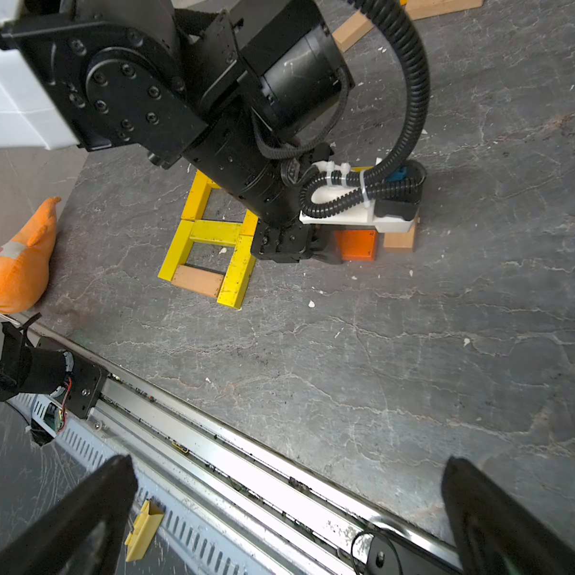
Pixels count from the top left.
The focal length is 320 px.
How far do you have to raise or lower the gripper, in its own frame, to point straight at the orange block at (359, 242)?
Down 1.1in.
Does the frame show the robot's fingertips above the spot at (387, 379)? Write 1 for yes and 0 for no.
0.
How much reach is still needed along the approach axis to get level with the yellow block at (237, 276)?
12.2in.
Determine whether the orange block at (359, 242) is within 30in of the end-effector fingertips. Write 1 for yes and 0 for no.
1
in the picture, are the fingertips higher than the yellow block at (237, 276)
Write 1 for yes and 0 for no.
0.
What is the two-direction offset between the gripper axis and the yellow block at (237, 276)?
Left 2.9in; down 3.3in.
